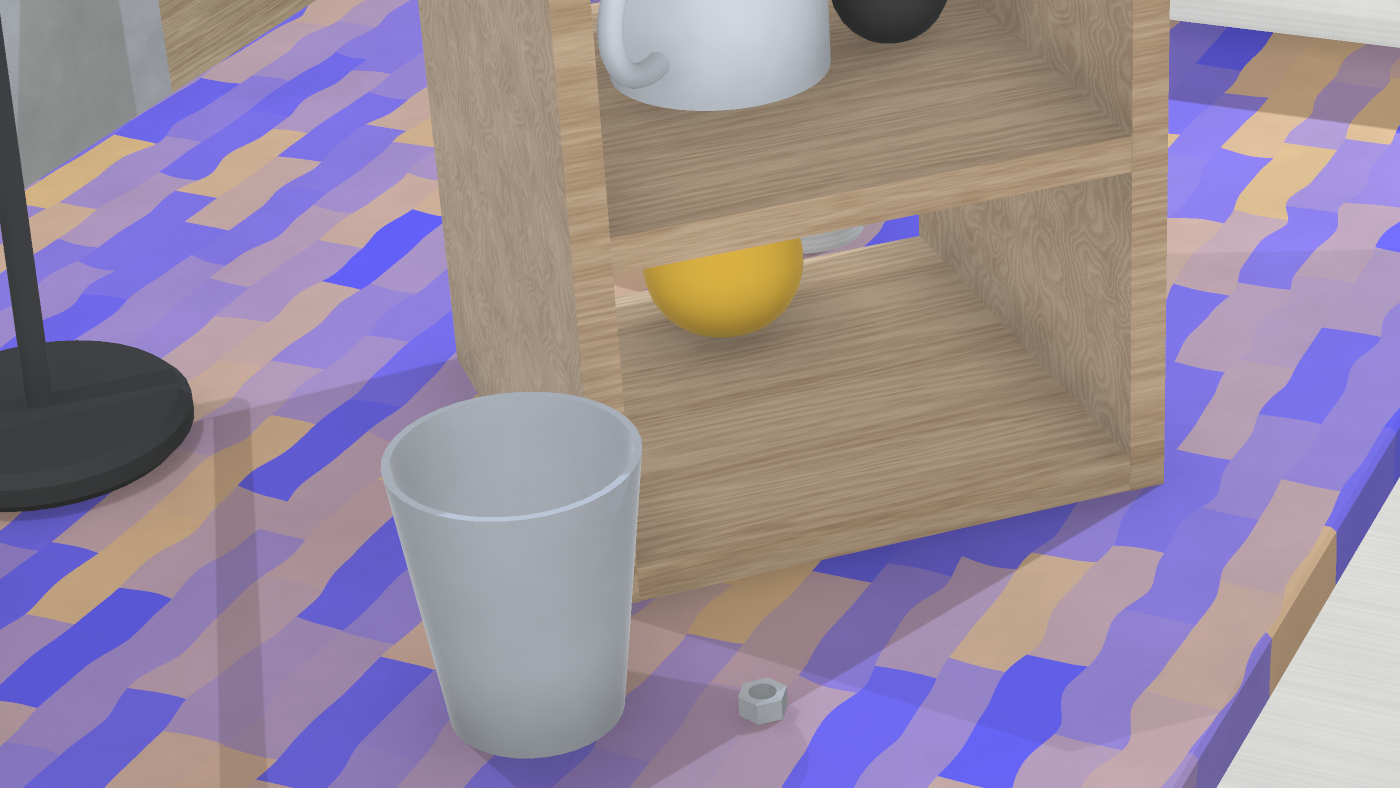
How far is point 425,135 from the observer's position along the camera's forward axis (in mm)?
1613

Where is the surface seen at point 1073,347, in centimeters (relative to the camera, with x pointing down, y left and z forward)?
(-1.9, -15.3, 128.3)

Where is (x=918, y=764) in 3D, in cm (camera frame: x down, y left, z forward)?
(13.0, -7.7, 109.8)

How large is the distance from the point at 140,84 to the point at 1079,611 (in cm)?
103.6

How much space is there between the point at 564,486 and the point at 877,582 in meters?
0.140

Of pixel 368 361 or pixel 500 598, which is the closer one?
pixel 500 598

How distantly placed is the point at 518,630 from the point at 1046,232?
326 millimetres

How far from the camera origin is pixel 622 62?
1192 mm

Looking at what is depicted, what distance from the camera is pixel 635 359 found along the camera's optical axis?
1348mm

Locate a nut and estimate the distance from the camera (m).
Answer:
(763, 701), 1.123 m

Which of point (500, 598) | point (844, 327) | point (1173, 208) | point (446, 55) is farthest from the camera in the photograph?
point (1173, 208)

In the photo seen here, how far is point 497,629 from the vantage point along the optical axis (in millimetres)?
1081

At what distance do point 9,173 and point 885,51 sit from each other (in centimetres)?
36.9

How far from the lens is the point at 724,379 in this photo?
4.354ft

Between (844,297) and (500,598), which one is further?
(844,297)

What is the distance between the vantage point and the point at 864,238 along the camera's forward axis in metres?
1.474

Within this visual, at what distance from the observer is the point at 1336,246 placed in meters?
1.437

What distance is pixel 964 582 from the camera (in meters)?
1.202
